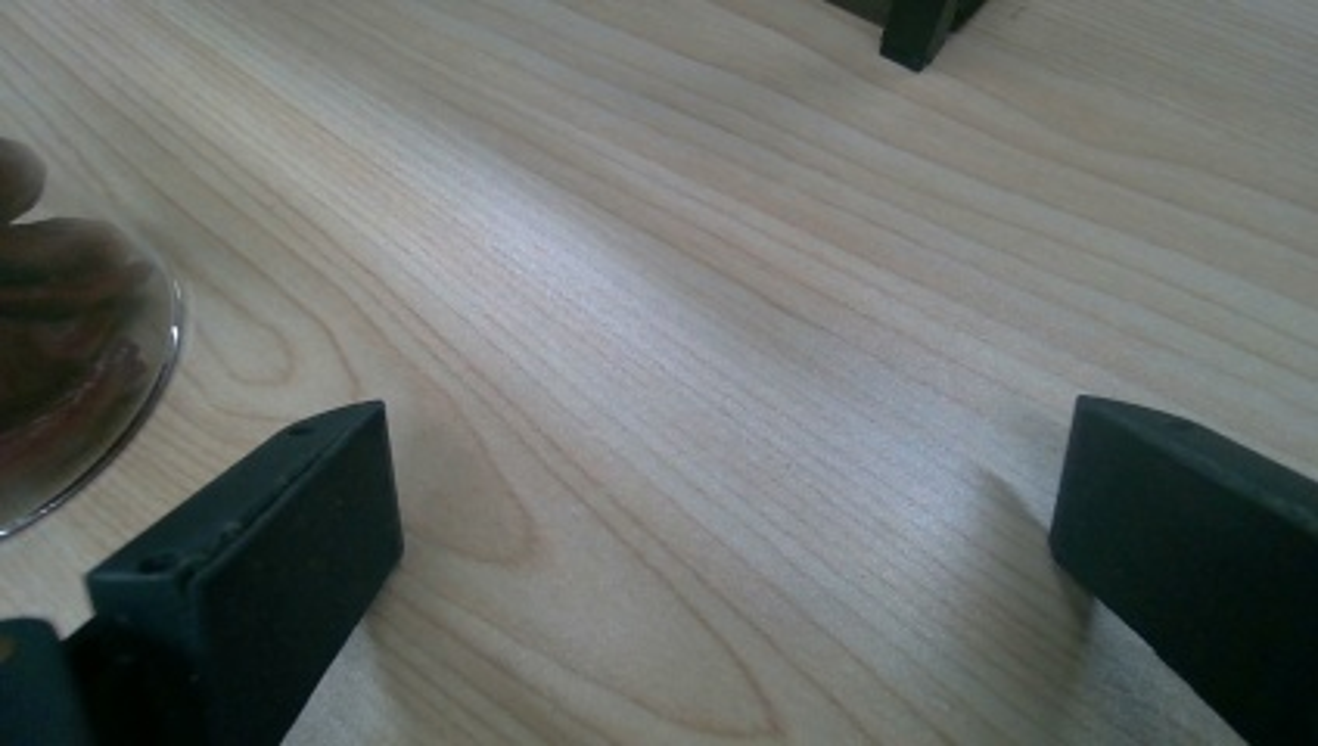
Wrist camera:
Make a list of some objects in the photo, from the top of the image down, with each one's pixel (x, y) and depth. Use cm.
- clear glass bowl: [91, 321]; 10.0 cm
- black plastic part: [1207, 545]; 7.3 cm

